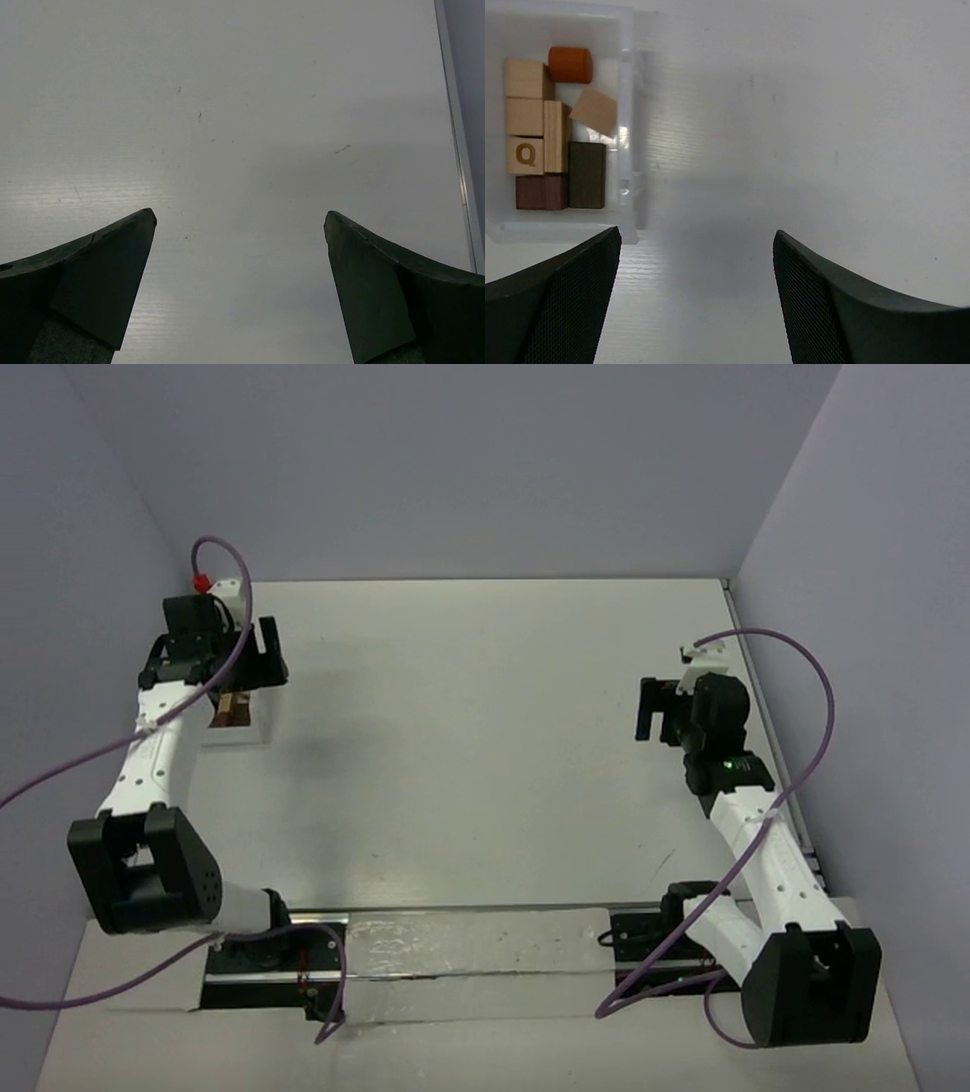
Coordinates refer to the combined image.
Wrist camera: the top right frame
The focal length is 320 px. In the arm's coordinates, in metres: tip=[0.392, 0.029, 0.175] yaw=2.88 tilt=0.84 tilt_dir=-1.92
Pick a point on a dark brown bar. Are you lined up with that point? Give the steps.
Dark brown bar: at (587, 175)
Where the gripper would land if lowered vertically: (686, 206)
Error right in the picture: about -0.090 m
Error up in the picture: about 0.029 m
Picture right, in the arm's axes = (cos(yaw), sin(yaw)) = (cos(2.88), sin(2.88)) = (-0.966, 0.259)
Picture up, in the arm's axes = (-sin(yaw), cos(yaw)) = (-0.259, -0.966)
Move = error right * picture right + error up * picture up = -0.090 * (-0.966, 0.259) + 0.029 * (-0.259, -0.966) = (0.079, -0.051) m
Target = tip + move = (0.392, 0.029) + (0.079, -0.051) = (0.471, -0.022) m
Length of the move = sqrt(0.079^2 + (-0.051)^2) = 0.094 m
Lined up (within 0.02 m)? 0.094 >= 0.02, so no
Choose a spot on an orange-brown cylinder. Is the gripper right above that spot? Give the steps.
Orange-brown cylinder: at (570, 64)
Where the gripper would land if lowered vertically: (686, 206)
Error right in the picture: about -0.097 m
Error up in the picture: about 0.120 m
Picture right, in the arm's axes = (cos(yaw), sin(yaw)) = (cos(2.88), sin(2.88)) = (-0.966, 0.259)
Picture up, in the arm's axes = (-sin(yaw), cos(yaw)) = (-0.259, -0.966)
Move = error right * picture right + error up * picture up = -0.097 * (-0.966, 0.259) + 0.120 * (-0.259, -0.966) = (0.063, -0.141) m
Target = tip + move = (0.392, 0.029) + (0.063, -0.141) = (0.455, -0.112) m
Length of the move = sqrt(0.063^2 + (-0.141)^2) = 0.154 m
Lined up (within 0.02 m)? 0.154 >= 0.02, so no
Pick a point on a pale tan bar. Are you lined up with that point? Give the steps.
Pale tan bar: at (555, 136)
Where the gripper would land if lowered vertically: (686, 206)
Error right in the picture: about -0.110 m
Error up in the picture: about 0.061 m
Picture right, in the arm's axes = (cos(yaw), sin(yaw)) = (cos(2.88), sin(2.88)) = (-0.966, 0.259)
Picture up, in the arm's axes = (-sin(yaw), cos(yaw)) = (-0.259, -0.966)
Move = error right * picture right + error up * picture up = -0.110 * (-0.966, 0.259) + 0.061 * (-0.259, -0.966) = (0.090, -0.087) m
Target = tip + move = (0.392, 0.029) + (0.090, -0.087) = (0.482, -0.058) m
Length of the move = sqrt(0.090^2 + (-0.087)^2) = 0.125 m
Lined up (within 0.02 m)? 0.125 >= 0.02, so no
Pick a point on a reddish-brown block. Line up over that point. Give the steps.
Reddish-brown block: at (542, 193)
Where the gripper would land if lowered vertically: (686, 206)
Error right in the picture: about -0.127 m
Error up in the picture: about 0.013 m
Picture right, in the arm's axes = (cos(yaw), sin(yaw)) = (cos(2.88), sin(2.88)) = (-0.966, 0.259)
Picture up, in the arm's axes = (-sin(yaw), cos(yaw)) = (-0.259, -0.966)
Move = error right * picture right + error up * picture up = -0.127 * (-0.966, 0.259) + 0.013 * (-0.259, -0.966) = (0.119, -0.045) m
Target = tip + move = (0.392, 0.029) + (0.119, -0.045) = (0.511, -0.016) m
Length of the move = sqrt(0.119^2 + (-0.045)^2) = 0.127 m
Already lined up (within 0.02 m)? 0.127 >= 0.02, so no
